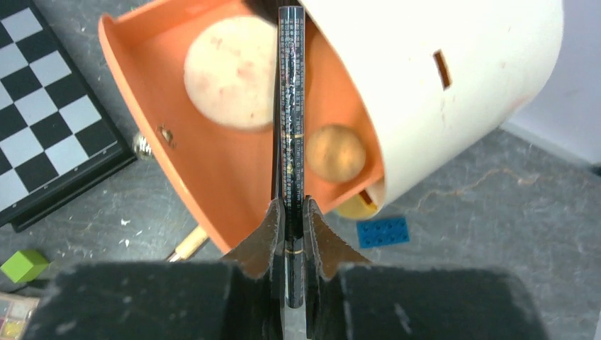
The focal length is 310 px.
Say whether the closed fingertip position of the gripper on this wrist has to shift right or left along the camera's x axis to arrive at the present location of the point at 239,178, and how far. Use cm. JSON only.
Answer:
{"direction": "left", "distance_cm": 4.1}

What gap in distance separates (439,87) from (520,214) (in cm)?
34.6

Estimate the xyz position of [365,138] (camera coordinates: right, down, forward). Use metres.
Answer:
(0.044, -0.022, 0.203)

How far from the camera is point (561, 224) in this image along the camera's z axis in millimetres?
423

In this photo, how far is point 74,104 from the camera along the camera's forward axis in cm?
36.0

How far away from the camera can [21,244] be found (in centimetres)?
35.8

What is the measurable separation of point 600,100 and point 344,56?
39.2 centimetres

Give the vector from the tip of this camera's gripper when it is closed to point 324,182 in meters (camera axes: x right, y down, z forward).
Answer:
(0.019, -0.009, 0.060)

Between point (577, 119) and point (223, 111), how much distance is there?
0.460m

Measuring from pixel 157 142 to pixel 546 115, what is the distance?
0.494 metres

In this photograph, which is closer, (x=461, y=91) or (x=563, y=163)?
(x=461, y=91)

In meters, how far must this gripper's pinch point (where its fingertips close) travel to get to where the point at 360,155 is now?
0.064

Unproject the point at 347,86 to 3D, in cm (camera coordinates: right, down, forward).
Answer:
(3.6, -6.2, 22.4)

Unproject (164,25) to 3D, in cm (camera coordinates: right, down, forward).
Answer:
(-10.3, -11.1, 23.2)

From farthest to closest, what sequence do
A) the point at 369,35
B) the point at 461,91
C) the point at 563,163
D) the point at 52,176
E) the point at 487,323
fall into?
the point at 563,163
the point at 52,176
the point at 461,91
the point at 369,35
the point at 487,323

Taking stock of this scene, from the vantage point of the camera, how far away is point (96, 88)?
405 millimetres

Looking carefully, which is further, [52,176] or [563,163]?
[563,163]

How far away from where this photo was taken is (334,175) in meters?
0.190

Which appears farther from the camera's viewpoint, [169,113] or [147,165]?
[147,165]

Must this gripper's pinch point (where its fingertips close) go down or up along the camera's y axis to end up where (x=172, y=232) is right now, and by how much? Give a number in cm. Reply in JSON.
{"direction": "down", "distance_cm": 5.9}

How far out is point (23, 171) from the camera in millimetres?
339

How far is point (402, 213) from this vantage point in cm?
40.6

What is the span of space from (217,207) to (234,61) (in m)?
0.109

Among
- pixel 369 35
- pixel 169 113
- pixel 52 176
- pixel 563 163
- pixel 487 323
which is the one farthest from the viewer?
pixel 563 163

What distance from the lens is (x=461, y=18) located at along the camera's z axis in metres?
0.180

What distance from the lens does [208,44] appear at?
224mm

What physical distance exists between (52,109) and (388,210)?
1.411 ft
